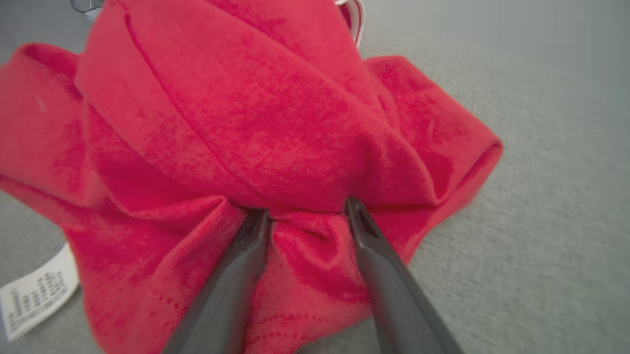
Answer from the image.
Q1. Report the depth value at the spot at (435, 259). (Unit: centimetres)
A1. ~9.8cm

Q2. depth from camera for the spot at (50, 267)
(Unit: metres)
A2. ~0.099m

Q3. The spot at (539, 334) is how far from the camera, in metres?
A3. ~0.082m

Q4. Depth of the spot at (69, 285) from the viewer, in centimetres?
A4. ~9.4cm

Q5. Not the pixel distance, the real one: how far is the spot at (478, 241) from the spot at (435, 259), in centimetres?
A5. ~2.3cm

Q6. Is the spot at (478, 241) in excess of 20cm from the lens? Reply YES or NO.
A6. NO

